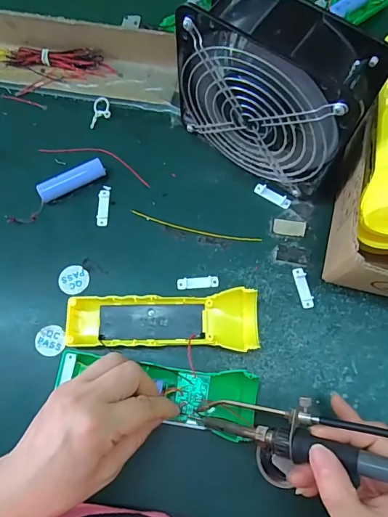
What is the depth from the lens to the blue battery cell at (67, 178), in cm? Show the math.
Opposite edges: (38, 195), (103, 165)
Real span parallel to the image plane ≈ 6.9 cm
Span in pixels = √((103 − 38)² + (195 − 165)²) = 72 px
Focal length ≈ 410 px
Distance = focal length × real span ÷ span in pixels = 410 × 6.9 ÷ 72 = 39.3 cm
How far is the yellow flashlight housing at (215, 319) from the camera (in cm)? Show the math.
Opposite edges: (66, 319), (257, 319)
Real span parallel to the image plane ≈ 16.7 cm
Span in pixels = 257 − 66 = 191 px
Distance = focal length × real span ÷ span in pixels = 410 × 16.7 ÷ 191 = 35.8 cm
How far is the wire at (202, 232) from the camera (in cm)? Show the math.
Opposite edges: (132, 213), (260, 241)
Real span parallel to the image plane ≈ 12.7 cm
Span in pixels = √((260 − 132)² + (241 − 213)²) = 131 px
Distance = focal length × real span ÷ span in pixels = 410 × 12.7 ÷ 131 = 39.7 cm
